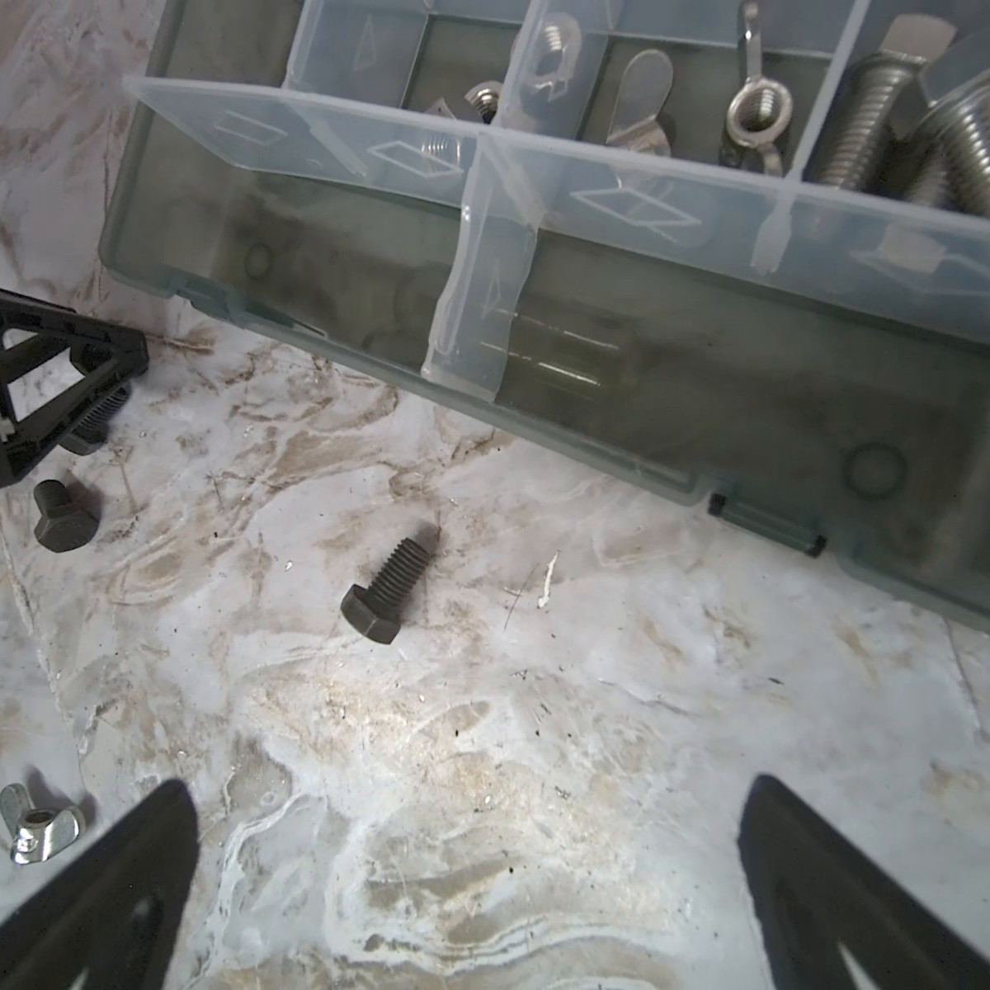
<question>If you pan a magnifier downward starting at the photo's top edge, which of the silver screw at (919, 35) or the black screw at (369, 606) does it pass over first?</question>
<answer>The silver screw</answer>
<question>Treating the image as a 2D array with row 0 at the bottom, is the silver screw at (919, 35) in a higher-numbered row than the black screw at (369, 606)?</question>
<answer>Yes</answer>
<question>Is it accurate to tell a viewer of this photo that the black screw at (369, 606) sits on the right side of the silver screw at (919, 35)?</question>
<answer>No</answer>
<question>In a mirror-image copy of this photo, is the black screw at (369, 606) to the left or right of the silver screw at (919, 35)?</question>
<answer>Right</answer>
